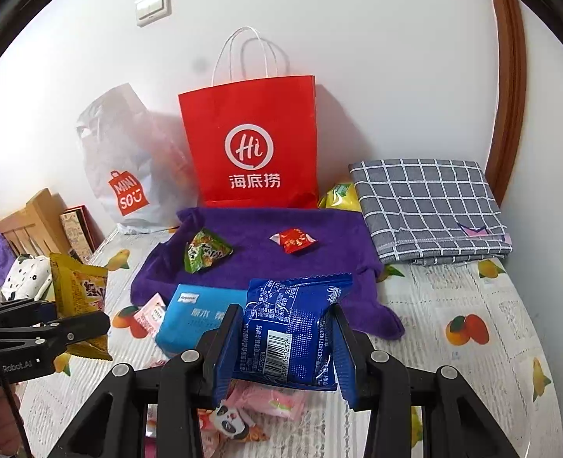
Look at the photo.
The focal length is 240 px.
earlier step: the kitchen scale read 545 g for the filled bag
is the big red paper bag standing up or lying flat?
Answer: it's standing upright with its handles sticking up.
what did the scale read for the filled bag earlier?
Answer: it read 545 g.
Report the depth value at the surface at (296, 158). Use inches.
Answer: Roughly 15.5 inches.
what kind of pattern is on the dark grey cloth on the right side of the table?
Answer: it has a grid of thin white lines.
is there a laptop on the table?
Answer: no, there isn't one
